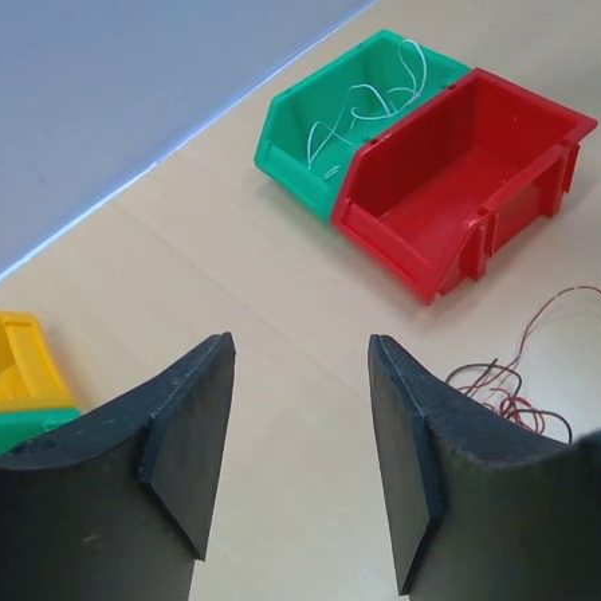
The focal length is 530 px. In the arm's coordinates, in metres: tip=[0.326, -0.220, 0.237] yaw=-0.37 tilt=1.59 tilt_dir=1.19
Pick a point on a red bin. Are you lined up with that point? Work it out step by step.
Red bin: at (452, 181)
Going straight down, the gripper lands at: (395, 545)
Gap right in the image ≈ 0.084 m
Gap up in the image ≈ 0.298 m
Image right, in the arm's axes = (cos(yaw), sin(yaw)) = (cos(-0.37), sin(-0.37)) = (0.932, -0.362)
Image up, in the arm's axes = (-sin(yaw), cos(yaw)) = (0.362, 0.932)
Move = gap right · image right + gap up · image up = 0.084 · (0.932, -0.362) + 0.298 · (0.362, 0.932) = (0.186, 0.247) m
Target = tip + move = (0.326, -0.220) + (0.186, 0.247) = (0.512, 0.027) m
Distance to move = √(0.186² + 0.247²) = 0.309 m
Lined up (within 0.02 m)? 0.309 ≥ 0.02, so no
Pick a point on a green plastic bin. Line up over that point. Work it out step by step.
Green plastic bin: at (336, 98)
Going straight down, the gripper lands at: (395, 545)
Gap right in the image ≈ -0.012 m
Gap up in the image ≈ 0.392 m
Image right, in the arm's axes = (cos(yaw), sin(yaw)) = (cos(-0.37), sin(-0.37)) = (0.932, -0.362)
Image up, in the arm's axes = (-sin(yaw), cos(yaw)) = (0.362, 0.932)
Move = gap right · image right + gap up · image up = -0.012 · (0.932, -0.362) + 0.392 · (0.362, 0.932) = (0.131, 0.370) m
Target = tip + move = (0.326, -0.220) + (0.131, 0.370) = (0.457, 0.150) m
Distance to move = √(0.131² + 0.370²) = 0.393 m
Lined up before the move (within 0.02 m)? 0.393 ≥ 0.02, so no
